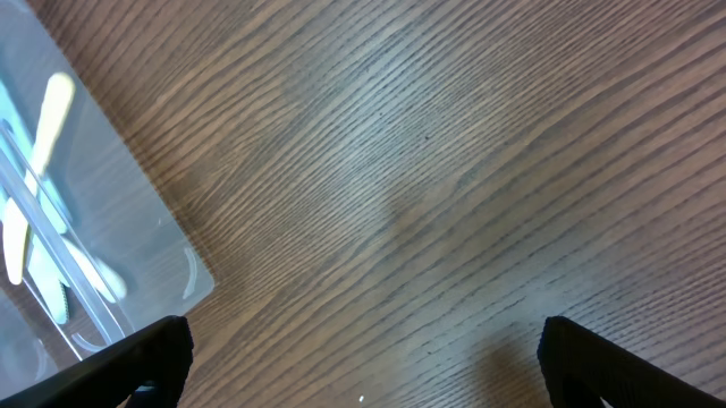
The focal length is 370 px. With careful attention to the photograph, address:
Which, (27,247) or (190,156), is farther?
(27,247)

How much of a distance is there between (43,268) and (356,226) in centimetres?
26.8

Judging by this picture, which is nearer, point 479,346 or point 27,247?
point 479,346

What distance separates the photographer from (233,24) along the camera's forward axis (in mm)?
242

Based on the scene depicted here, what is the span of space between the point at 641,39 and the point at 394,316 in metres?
0.214

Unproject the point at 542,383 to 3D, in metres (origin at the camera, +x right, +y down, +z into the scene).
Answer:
(0.116, 0.115, 0.231)

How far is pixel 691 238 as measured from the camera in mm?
202

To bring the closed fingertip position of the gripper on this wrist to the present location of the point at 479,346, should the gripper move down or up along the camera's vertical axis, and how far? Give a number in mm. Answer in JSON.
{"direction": "down", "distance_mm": 58}

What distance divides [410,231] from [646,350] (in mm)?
155

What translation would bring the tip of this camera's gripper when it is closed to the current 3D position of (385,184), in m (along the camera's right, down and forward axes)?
(0.016, -0.047, 0.140)

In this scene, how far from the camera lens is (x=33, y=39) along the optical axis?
0.907 ft

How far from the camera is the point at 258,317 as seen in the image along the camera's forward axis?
27.1cm

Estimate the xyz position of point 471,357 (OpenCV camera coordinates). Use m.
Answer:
(0.073, 0.101, 0.239)

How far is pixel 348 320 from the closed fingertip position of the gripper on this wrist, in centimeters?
16.7

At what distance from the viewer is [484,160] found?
0.220 m

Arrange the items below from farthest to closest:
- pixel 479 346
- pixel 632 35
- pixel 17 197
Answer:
pixel 17 197, pixel 479 346, pixel 632 35

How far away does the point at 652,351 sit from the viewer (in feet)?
0.703

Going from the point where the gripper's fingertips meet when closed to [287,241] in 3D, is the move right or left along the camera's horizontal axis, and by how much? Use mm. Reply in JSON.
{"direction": "left", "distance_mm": 50}

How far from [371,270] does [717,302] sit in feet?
0.644

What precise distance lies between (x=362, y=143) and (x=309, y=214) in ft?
0.198

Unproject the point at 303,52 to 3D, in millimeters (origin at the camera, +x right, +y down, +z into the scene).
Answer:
(-36, -96, 235)

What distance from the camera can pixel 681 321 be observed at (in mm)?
209

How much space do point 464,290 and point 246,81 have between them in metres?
0.199

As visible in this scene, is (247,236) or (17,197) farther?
(17,197)

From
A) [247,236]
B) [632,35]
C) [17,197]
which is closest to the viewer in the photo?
[632,35]

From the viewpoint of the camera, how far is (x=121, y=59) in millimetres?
265

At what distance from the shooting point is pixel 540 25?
203 millimetres
